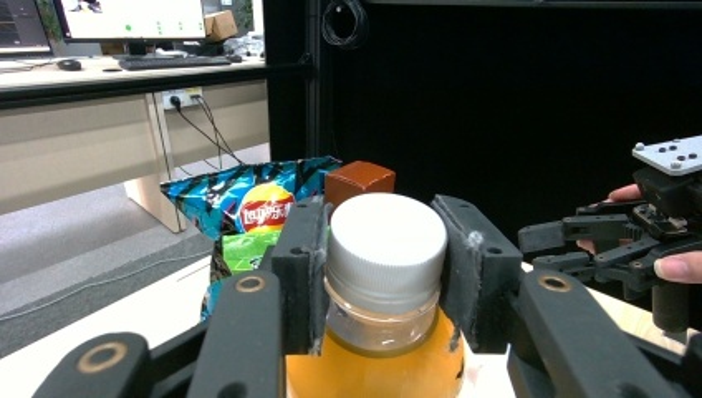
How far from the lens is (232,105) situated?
170.7 centimetres

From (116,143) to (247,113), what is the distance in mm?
599

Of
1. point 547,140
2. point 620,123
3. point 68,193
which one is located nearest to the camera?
point 620,123

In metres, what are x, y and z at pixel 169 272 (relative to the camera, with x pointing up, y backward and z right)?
(-0.302, -1.474, -0.745)

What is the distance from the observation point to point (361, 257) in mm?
72

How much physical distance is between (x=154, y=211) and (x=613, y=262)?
1927 millimetres

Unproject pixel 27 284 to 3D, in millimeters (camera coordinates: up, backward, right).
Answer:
(-327, -1374, -1245)

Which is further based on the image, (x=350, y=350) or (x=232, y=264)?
(x=232, y=264)

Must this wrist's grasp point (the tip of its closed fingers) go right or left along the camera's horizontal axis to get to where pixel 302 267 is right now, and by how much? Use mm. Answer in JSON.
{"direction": "left", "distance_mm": 19}

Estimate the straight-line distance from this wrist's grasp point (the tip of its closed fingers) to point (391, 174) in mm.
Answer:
242

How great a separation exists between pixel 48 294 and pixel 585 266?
5.625 feet

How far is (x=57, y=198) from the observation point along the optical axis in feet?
4.254

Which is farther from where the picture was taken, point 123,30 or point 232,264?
point 123,30

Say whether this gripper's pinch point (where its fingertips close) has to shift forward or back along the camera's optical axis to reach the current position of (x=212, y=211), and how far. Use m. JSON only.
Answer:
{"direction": "forward", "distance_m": 0.214}

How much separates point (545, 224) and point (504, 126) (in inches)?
33.59

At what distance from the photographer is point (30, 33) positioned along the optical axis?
4.505 ft

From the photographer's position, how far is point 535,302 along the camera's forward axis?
6.0 centimetres

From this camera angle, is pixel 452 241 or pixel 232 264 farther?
pixel 232 264

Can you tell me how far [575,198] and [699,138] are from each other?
858 millimetres

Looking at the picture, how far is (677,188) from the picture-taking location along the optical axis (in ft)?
0.861

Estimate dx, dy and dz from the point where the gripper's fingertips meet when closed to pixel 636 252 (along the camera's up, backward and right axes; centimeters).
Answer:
(-3.3, -15.6, 20.7)

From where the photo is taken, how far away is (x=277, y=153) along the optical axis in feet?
5.023

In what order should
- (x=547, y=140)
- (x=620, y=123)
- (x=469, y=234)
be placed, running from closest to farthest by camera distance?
1. (x=469, y=234)
2. (x=620, y=123)
3. (x=547, y=140)

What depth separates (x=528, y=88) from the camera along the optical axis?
1029 millimetres

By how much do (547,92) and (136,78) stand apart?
3.657 ft

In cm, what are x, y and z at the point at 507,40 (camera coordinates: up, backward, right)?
(45.7, -102.8, 45.1)

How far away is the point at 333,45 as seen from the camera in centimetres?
127.8
